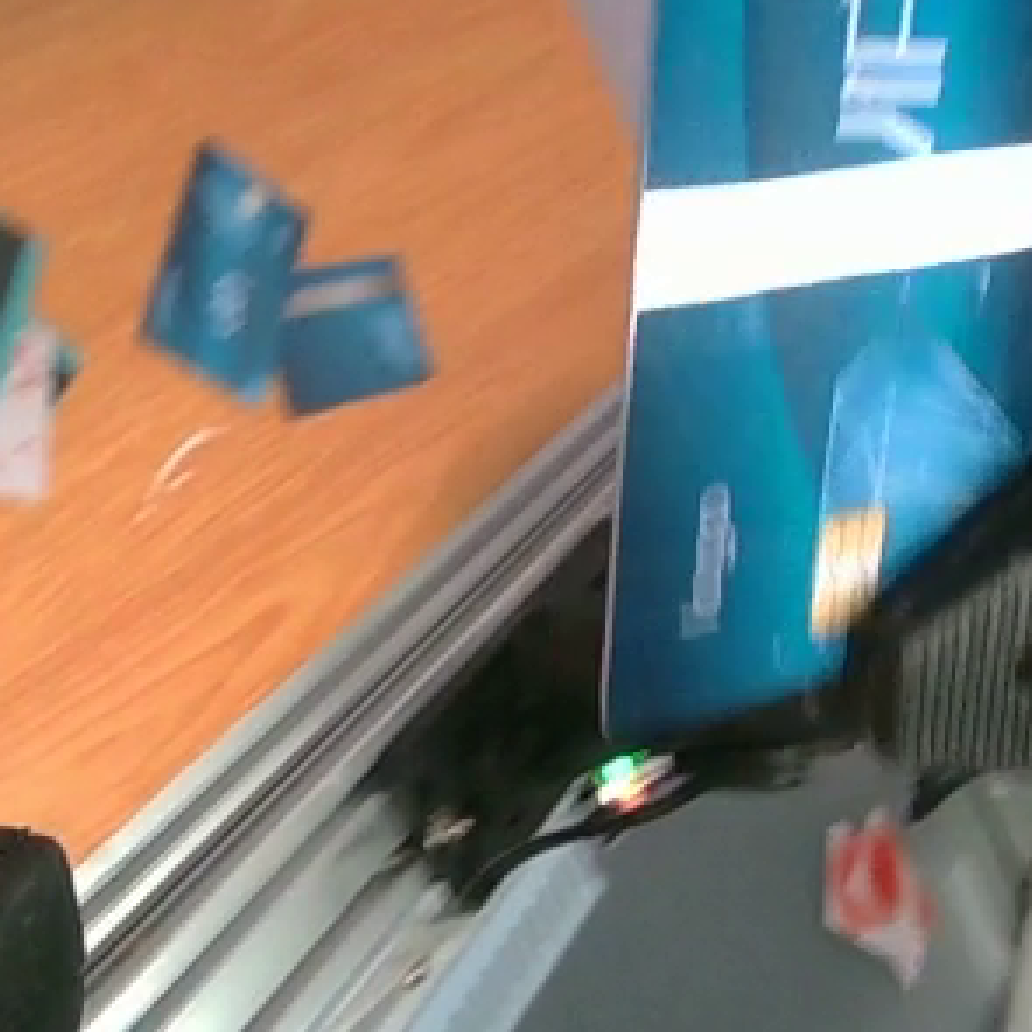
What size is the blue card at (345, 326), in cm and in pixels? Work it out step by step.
Physical size ≈ 5.1 cm
Endpoints: (330, 268), (363, 397)
Size in pixels = √((363 − 330)² + (397 − 268)²) = 133 px
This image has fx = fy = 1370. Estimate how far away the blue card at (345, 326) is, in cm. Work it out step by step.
Distance = focal length × physical size ÷ size in pixels = 1370 × 5.1 ÷ 133 = 52.5 cm
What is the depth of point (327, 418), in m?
0.509
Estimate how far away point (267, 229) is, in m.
0.505
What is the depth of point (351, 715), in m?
0.487
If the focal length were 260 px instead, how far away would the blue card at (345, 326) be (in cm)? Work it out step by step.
Distance = focal length × physical size ÷ size in pixels = 260 × 5.1 ÷ 133 = 10.0 cm
